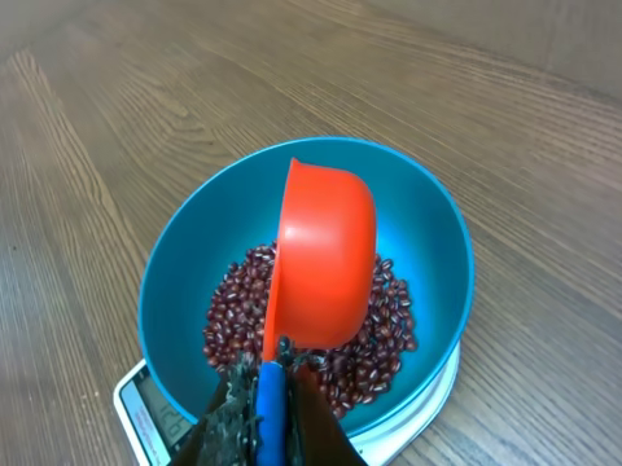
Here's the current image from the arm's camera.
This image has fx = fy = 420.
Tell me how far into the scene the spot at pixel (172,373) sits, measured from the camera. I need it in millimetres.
202 mm.
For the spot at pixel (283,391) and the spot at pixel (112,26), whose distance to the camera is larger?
The spot at pixel (112,26).
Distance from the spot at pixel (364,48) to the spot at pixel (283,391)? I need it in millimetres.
454 mm.
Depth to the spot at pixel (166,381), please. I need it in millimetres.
192 mm.
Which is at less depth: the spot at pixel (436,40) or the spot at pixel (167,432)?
The spot at pixel (167,432).
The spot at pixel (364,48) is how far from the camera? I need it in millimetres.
463 mm.
